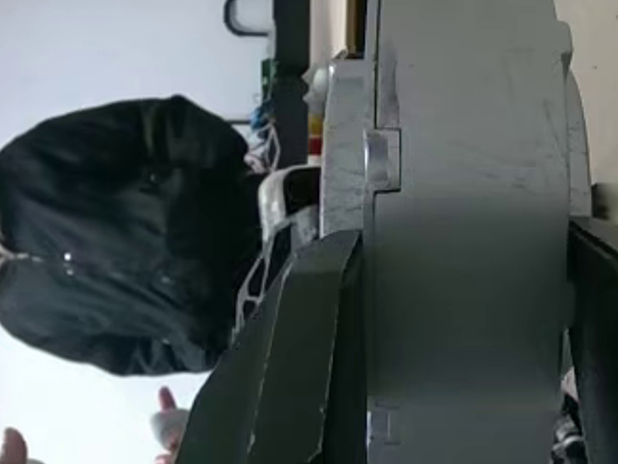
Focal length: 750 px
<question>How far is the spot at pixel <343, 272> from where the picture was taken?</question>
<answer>8.1 cm</answer>
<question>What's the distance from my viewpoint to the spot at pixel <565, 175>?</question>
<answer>9.1 cm</answer>
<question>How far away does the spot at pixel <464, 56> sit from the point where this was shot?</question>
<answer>9.9 cm</answer>
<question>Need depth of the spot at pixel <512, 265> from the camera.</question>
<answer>9.3 cm</answer>
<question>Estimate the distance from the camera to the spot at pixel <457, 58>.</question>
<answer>9.8 cm</answer>
